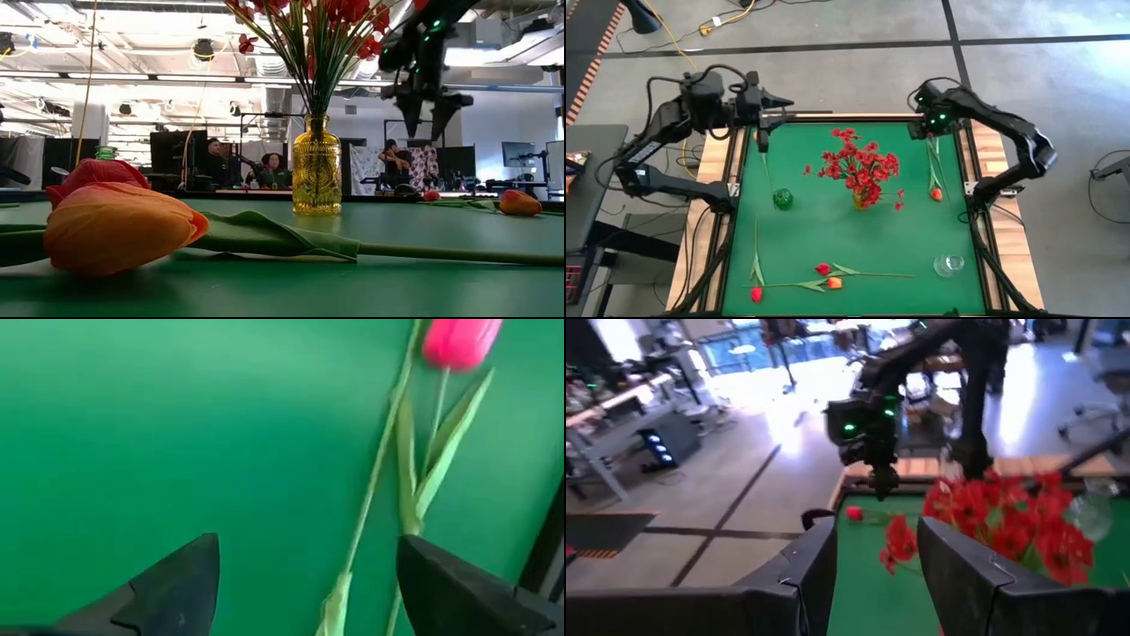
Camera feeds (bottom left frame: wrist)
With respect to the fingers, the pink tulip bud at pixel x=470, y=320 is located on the right.
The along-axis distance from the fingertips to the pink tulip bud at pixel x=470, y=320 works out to 120 millimeters.
